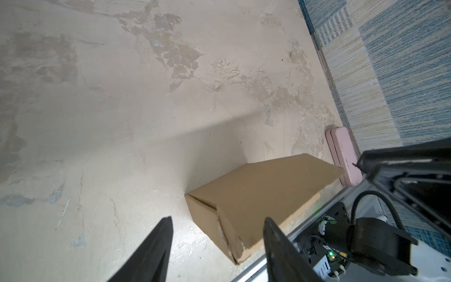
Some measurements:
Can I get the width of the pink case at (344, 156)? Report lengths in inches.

Around 2.8 in across.

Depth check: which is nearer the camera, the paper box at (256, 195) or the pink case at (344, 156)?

The paper box is closer.

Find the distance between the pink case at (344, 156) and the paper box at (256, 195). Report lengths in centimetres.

I'd say 41.8 cm.

